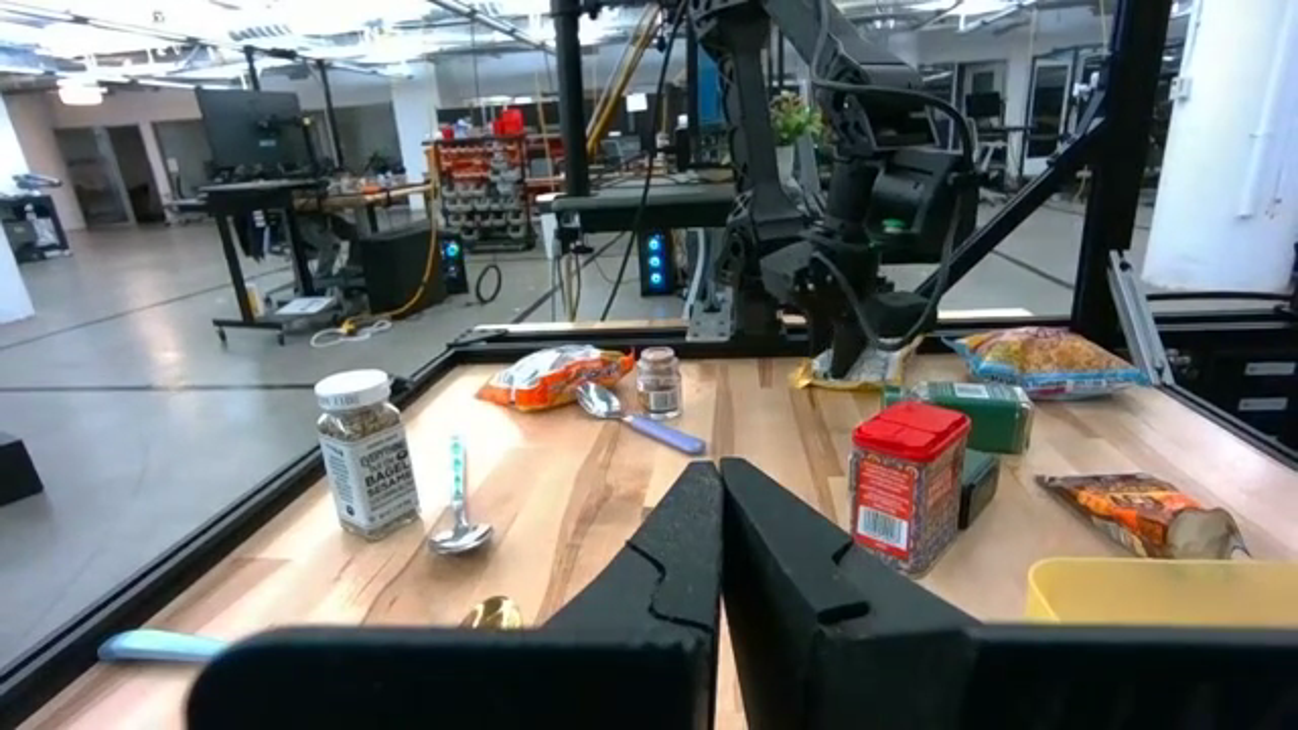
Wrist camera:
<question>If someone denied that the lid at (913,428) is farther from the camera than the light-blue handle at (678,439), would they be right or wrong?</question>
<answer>right</answer>
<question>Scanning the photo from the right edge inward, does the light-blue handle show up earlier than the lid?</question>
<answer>no</answer>
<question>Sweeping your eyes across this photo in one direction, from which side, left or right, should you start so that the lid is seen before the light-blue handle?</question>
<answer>right</answer>
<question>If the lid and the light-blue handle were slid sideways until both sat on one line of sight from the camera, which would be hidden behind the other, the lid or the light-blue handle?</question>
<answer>the light-blue handle</answer>
